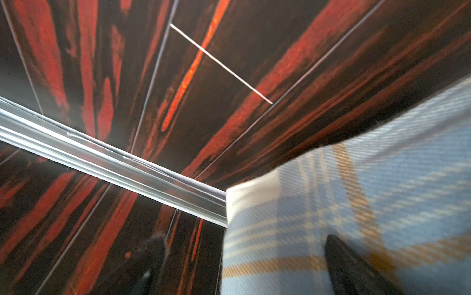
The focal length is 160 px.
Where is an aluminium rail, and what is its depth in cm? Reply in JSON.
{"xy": [102, 163], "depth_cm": 24.7}
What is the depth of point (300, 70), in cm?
14.5
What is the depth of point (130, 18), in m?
0.125
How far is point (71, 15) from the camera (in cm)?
12.7
